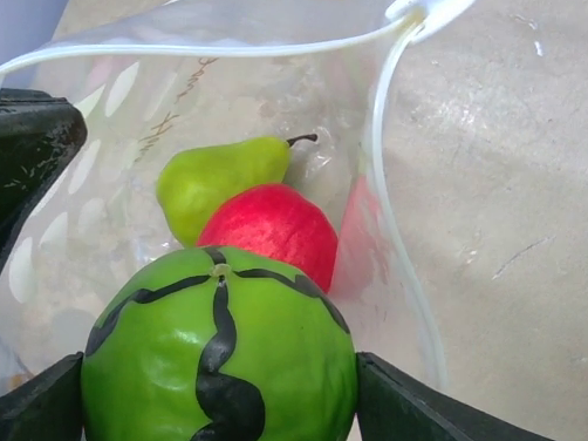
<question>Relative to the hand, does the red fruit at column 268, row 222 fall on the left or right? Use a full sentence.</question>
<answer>Relative to the end effector, the red fruit at column 268, row 222 falls on the right.</answer>
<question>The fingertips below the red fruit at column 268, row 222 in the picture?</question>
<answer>Yes.</answer>
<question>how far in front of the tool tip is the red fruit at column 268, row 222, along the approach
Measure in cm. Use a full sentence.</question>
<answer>The approach-axis offset between the TCP and the red fruit at column 268, row 222 is 10.4 cm.</answer>
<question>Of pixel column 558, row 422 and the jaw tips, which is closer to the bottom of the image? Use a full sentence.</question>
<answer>Pixel column 558, row 422 is closer to the bottom edge than the jaw tips.</answer>
